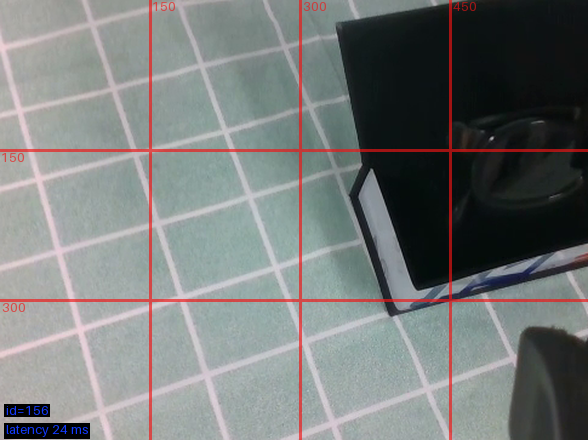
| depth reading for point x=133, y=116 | 0.388 meters |
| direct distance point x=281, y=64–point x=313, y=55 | 0.019 meters |
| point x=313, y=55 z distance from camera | 0.413 meters |
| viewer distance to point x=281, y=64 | 0.409 meters |
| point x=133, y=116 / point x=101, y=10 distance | 0.070 meters |
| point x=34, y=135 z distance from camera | 0.379 meters |
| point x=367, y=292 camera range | 0.363 meters |
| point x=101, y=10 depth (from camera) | 0.411 meters |
